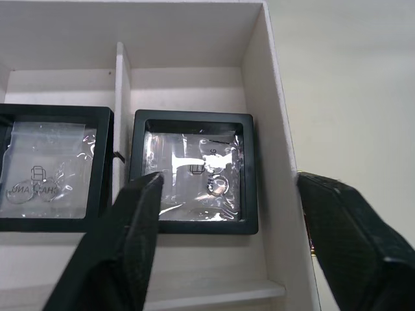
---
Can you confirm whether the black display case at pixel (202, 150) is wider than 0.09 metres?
No.
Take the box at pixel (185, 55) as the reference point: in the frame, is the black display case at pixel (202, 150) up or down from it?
Down.
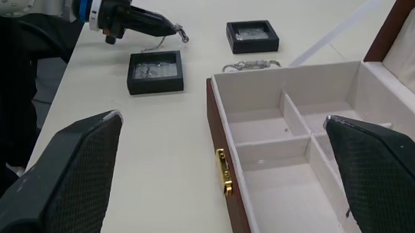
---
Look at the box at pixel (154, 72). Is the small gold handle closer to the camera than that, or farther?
Closer.
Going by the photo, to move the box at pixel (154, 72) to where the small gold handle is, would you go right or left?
Right.
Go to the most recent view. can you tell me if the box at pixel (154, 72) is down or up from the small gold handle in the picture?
Up.
